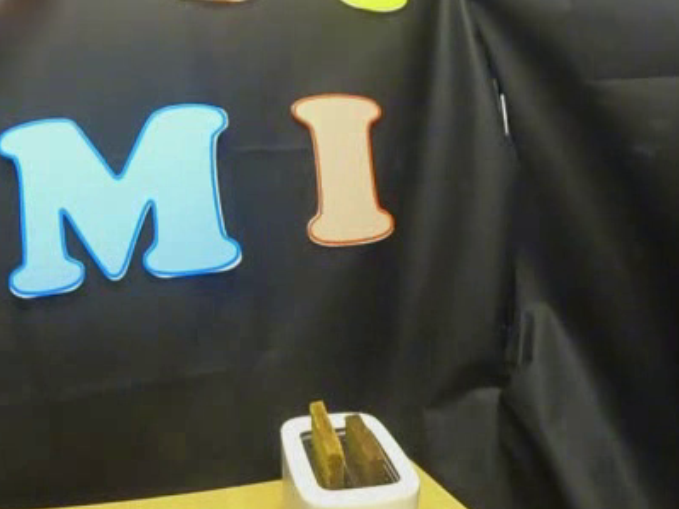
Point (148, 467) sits 78.4 cm from the camera.
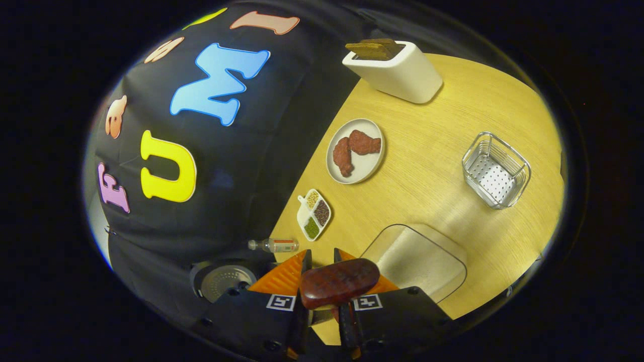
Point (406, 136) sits 33.3 cm from the camera.
